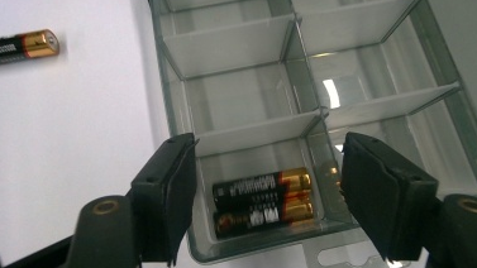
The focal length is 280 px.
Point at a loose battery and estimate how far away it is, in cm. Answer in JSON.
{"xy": [15, 46], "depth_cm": 15.7}
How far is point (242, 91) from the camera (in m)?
0.164
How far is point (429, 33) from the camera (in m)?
0.132
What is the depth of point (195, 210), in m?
0.147
